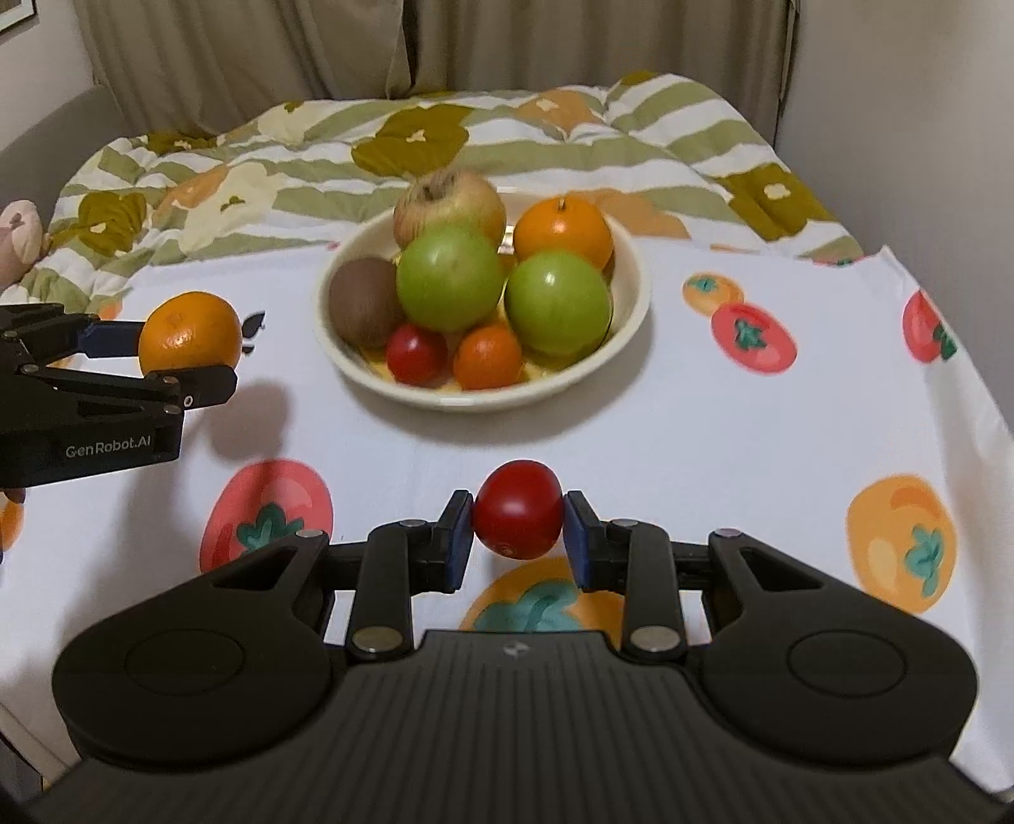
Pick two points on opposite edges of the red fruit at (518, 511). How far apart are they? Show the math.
Actual span ≈ 3.0 cm
Edge pixels: (518, 460), (518, 558)
Span in the image = 558 - 460 = 98 px
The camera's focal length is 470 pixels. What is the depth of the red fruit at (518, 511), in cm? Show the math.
Depth = focal length * actual span / span in the image = 470 * 3.0 / 98 = 14.4 cm
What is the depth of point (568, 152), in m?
0.737
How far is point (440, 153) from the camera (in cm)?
78.9
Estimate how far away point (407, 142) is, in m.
0.838
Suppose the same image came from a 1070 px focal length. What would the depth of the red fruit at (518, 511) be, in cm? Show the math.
Depth = focal length * actual span / span in the image = 1070 * 3.0 / 98 = 32.8 cm
